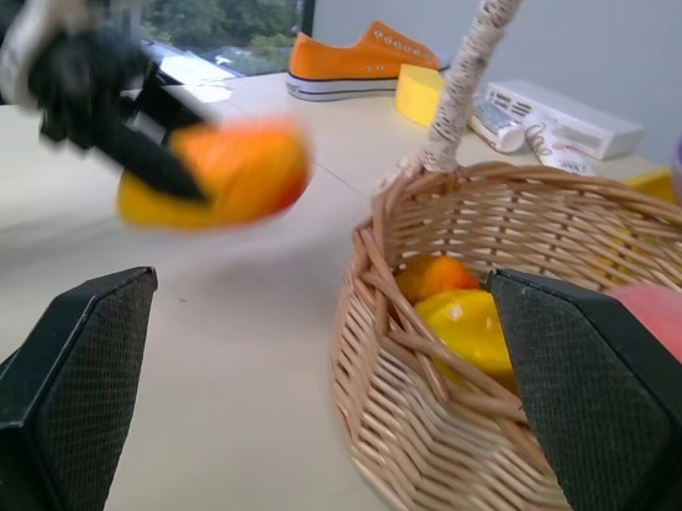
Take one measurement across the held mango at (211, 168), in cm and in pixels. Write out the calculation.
Real span ≈ 5.2 cm
Edges: (205, 124), (221, 227)
Span in pixels = √((221 - 205)² + (227 - 124)²) = 104 px
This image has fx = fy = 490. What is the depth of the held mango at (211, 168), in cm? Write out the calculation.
Depth = focal length · real span / span in pixels = 490 · 5.2 / 104 = 24.5 cm
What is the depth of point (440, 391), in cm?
16.3
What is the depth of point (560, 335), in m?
0.076
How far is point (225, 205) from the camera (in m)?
0.237
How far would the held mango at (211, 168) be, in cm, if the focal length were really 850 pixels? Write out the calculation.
Depth = focal length · real span / span in pixels = 850 · 5.2 / 104 = 42.5 cm
